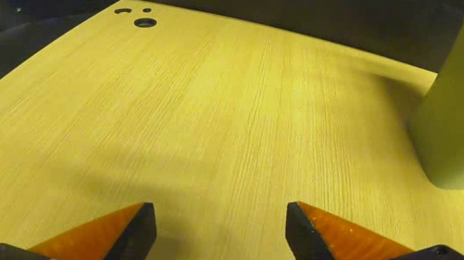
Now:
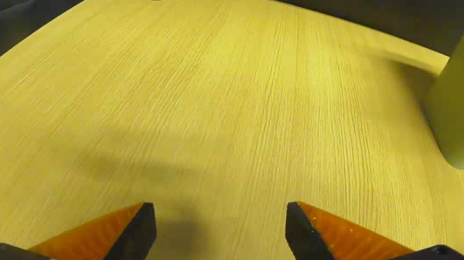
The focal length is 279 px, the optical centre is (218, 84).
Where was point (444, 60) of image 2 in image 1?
[431, 78]
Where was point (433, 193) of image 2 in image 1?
[417, 211]
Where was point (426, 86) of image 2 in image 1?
[413, 107]
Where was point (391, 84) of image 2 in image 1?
[377, 106]
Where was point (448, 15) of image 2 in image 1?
[435, 32]
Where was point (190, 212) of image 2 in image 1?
[181, 229]
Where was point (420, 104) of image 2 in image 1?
[406, 125]
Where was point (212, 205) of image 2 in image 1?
[196, 228]
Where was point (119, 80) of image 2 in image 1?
[109, 108]
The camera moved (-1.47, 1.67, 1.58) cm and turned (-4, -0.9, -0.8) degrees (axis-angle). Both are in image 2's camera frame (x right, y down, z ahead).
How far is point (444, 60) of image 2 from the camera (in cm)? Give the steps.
In image 1: (431, 78)
Lens distortion: too large to triangulate
Estimated depth: about 60.4 cm
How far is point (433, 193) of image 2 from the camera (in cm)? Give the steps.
In image 1: (417, 211)
Lens distortion: too large to triangulate
Estimated depth: about 27.0 cm
